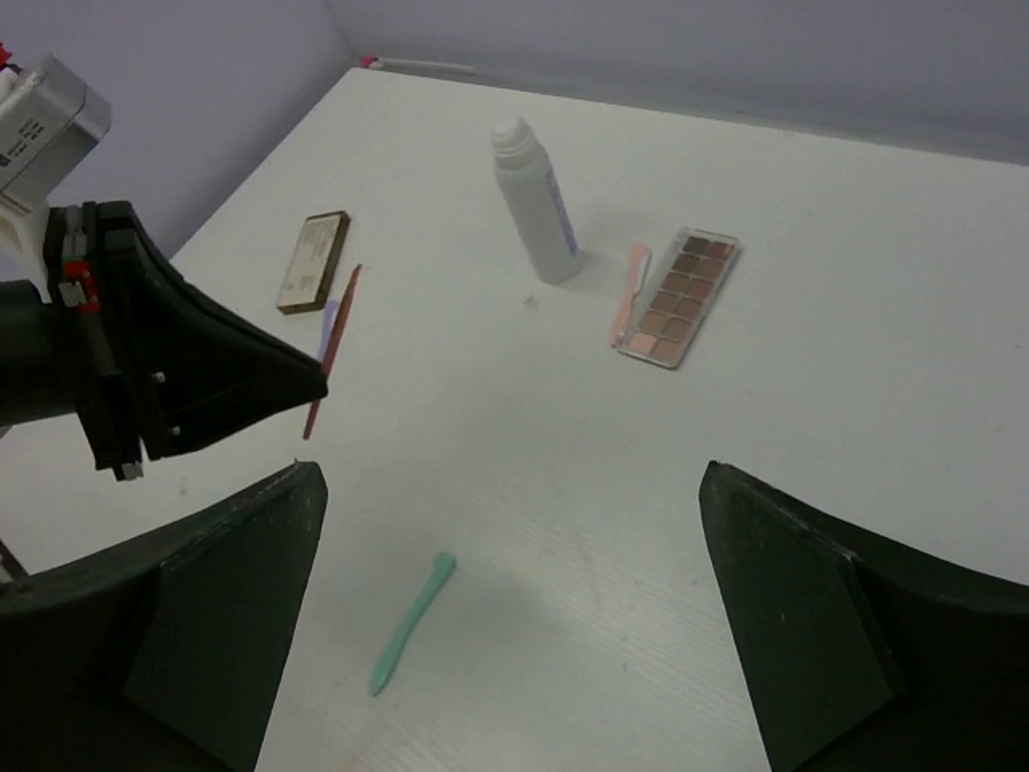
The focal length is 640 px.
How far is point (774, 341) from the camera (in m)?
0.47
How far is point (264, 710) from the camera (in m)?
0.11
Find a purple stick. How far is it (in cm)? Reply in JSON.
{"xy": [328, 320], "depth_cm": 62.4}
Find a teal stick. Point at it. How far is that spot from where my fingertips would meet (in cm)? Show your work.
Where the fingertips would meet: pixel (509, 472), depth ≈ 14.9 cm
Teal stick: pixel (412, 624), depth ≈ 43.9 cm
Forward = object depth - fingertip depth = 43.9 - 14.9 = 29.0 cm
Right of the fingertips ≈ -6.7 cm
Down from the fingertips ≈ 14.7 cm
Total distance = √(forward² + right² + down²) = √(29.0² + (-6.7)² + 14.7²) = 33.2 cm
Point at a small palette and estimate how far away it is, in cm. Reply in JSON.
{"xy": [314, 261], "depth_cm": 66.3}
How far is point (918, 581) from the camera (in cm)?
7.4
